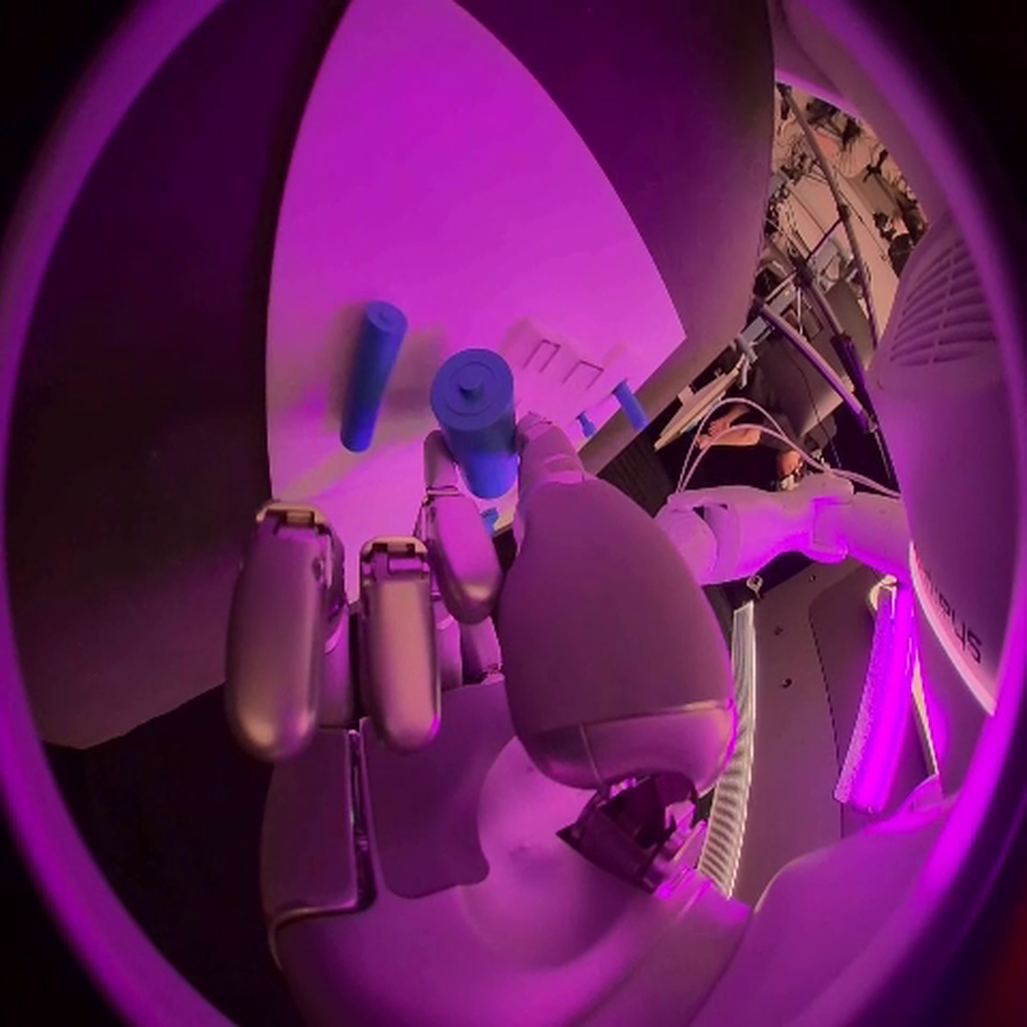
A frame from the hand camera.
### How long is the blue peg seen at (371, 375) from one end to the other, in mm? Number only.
48

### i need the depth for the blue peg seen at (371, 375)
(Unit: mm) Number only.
85

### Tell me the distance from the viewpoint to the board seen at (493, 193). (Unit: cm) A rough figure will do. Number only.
7

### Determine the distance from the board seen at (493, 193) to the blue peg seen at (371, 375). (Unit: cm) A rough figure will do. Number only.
6

